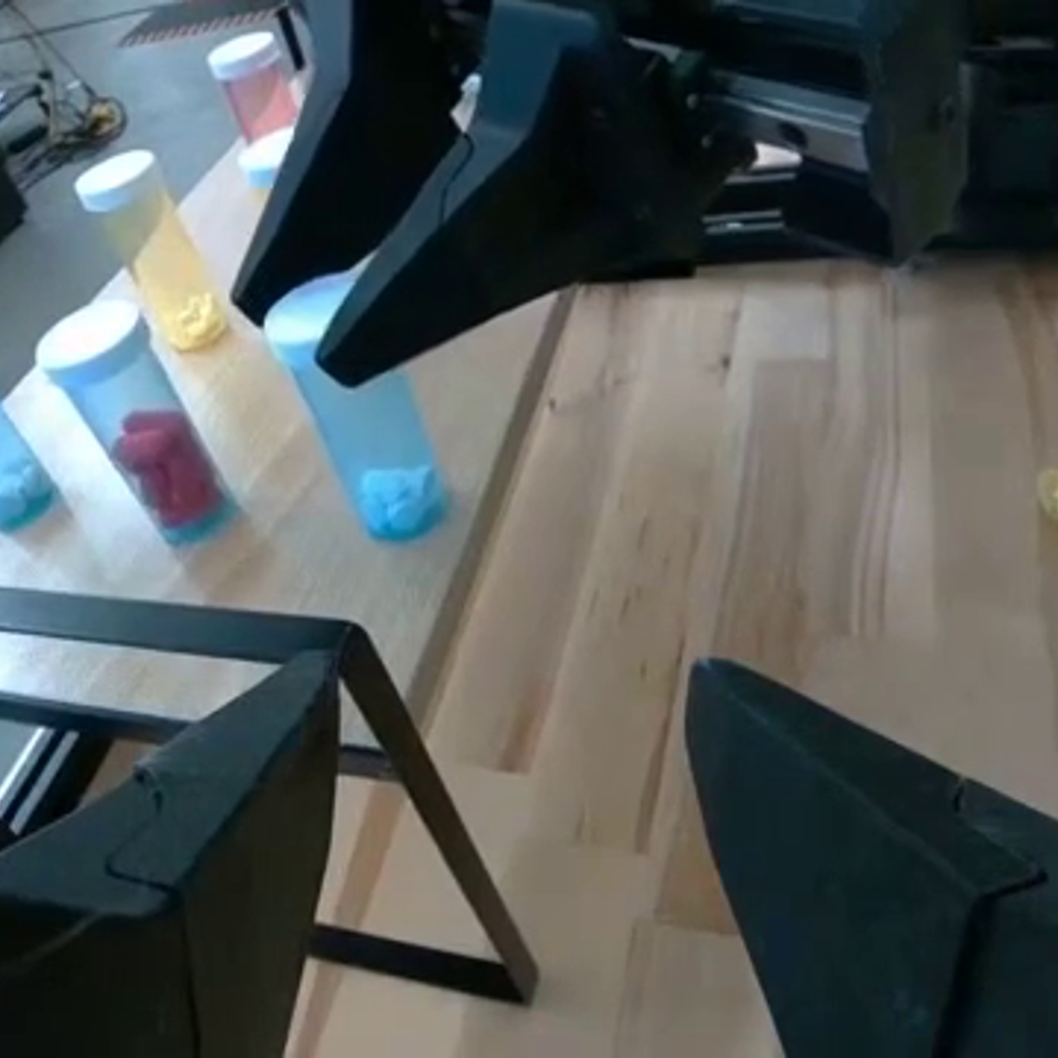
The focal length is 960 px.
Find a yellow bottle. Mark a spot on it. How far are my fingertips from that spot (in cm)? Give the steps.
Where the fingertips would meet: at (532, 703), depth ≈ 11.0 cm
Yellow bottle: at (121, 189), depth ≈ 28.8 cm
Ahead = object depth - fingertip depth = 28.8 - 11.0 = 17.8 cm
Right of the fingertips ≈ -10.8 cm
Down from the fingertips ≈ -12.4 cm
Distance = sqrt(ahead^2 + right^2 + down^2) = sqrt(17.8^2 + (-10.8)^2 + (-12.4)^2) = 24.2 cm
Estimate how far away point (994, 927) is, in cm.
5.8
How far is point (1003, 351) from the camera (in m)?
0.42
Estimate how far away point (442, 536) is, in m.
0.23
